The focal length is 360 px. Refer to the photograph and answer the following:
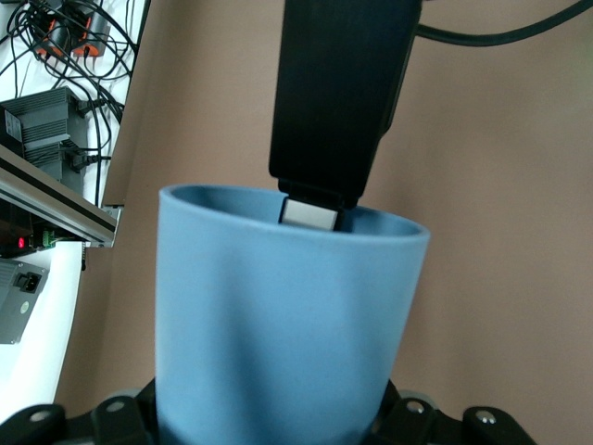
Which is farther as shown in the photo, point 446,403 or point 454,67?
point 454,67

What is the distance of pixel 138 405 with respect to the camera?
0.370 ft

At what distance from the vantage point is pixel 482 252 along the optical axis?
536 millimetres

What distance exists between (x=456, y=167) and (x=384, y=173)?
117 mm

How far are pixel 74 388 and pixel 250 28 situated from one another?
2.308 feet

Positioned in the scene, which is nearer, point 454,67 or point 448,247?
point 448,247

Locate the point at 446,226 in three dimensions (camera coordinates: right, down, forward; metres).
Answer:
(0.227, 0.000, 0.553)

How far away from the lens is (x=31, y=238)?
575mm

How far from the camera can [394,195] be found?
57.8 cm

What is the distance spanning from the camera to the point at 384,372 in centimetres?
10.3

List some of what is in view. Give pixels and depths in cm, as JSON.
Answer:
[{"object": "cup", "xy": [278, 315], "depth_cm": 8.1}]

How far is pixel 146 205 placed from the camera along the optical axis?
1.978ft

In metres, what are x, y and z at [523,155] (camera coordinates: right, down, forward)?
(0.368, -0.117, 0.583)

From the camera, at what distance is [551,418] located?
1.504 ft

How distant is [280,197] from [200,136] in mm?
543

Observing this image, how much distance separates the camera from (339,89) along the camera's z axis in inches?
4.43

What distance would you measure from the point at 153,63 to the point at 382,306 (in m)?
0.77

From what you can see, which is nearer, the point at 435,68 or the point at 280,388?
the point at 280,388
